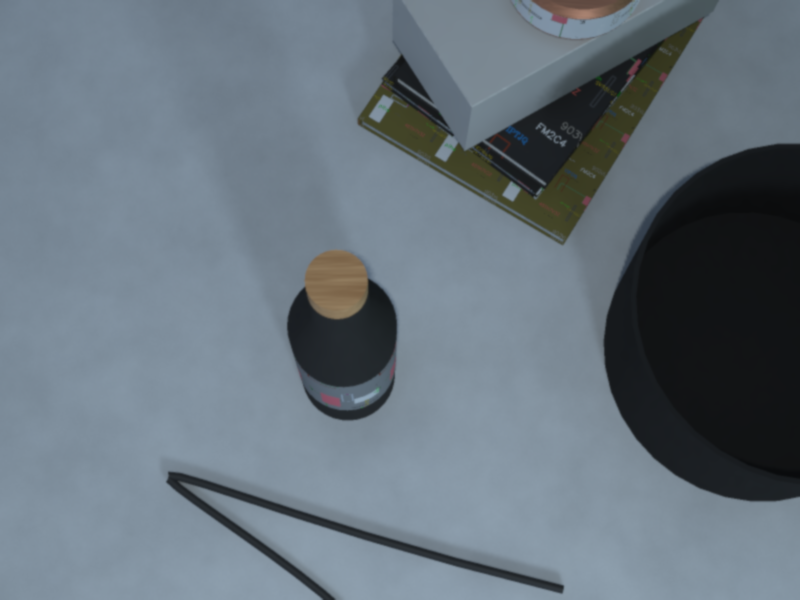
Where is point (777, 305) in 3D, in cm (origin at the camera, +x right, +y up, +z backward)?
(24.7, -0.4, -86.2)

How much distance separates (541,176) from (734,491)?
231 mm

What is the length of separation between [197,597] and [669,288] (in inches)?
14.19

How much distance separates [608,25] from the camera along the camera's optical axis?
0.781 m

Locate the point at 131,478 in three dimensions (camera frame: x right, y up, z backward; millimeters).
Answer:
(-169, -113, -833)

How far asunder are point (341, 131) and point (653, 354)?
0.255m

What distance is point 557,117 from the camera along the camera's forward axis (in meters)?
0.861

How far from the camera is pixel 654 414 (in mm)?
767

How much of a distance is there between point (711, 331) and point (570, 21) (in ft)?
0.747

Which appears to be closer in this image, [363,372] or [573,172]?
[363,372]

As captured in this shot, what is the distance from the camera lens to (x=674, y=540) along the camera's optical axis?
82.8cm

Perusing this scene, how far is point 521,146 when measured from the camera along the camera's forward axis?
2.808 feet

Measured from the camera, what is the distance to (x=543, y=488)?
835 mm

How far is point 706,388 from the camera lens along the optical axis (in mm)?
848

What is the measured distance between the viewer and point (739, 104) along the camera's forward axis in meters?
0.902

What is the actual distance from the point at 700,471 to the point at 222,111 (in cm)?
39.3

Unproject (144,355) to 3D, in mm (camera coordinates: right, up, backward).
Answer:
(-165, -36, -853)

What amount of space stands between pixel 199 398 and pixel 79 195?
161 millimetres

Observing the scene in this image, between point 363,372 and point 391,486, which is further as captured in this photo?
point 391,486

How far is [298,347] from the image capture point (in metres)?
0.706
